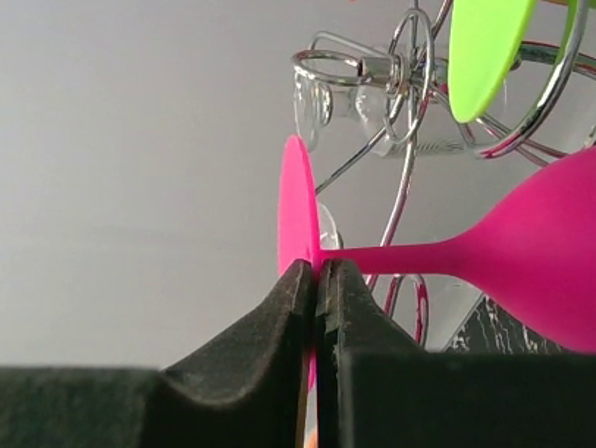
Which is nearest the camera out of pixel (207, 22) and pixel (297, 210)?
(1) pixel (207, 22) (2) pixel (297, 210)
2
From where this photo was taken, how far away is pixel (562, 294)?
(1) 0.036 m (2) 0.160 m (3) 0.017 m (4) 0.076 m
2
Less than 1 m from the camera: is that where pixel (561, 31) is?
(1) No (2) Yes
2
